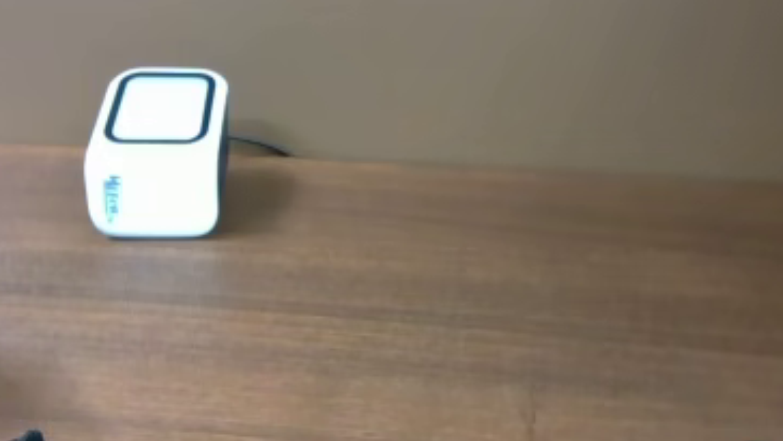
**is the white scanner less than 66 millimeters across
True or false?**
false

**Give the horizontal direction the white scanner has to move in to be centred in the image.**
right

